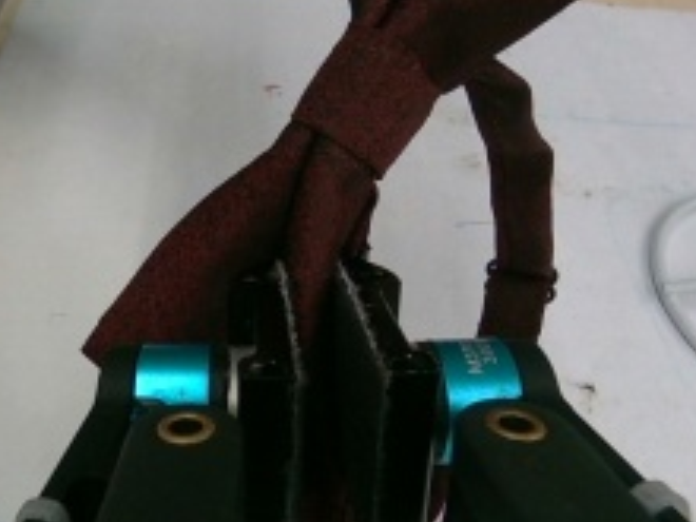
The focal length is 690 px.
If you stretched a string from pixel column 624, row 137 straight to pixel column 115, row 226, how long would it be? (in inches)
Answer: 10.6 inches.
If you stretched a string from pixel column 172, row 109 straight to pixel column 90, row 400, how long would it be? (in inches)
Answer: 6.7 inches.
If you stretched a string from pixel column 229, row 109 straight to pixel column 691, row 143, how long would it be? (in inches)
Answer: 9.6 inches.
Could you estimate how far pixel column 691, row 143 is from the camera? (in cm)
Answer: 39.8 centimeters.
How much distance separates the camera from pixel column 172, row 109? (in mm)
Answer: 337 millimeters.
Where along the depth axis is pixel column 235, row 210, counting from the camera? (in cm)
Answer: 9.9 centimeters.
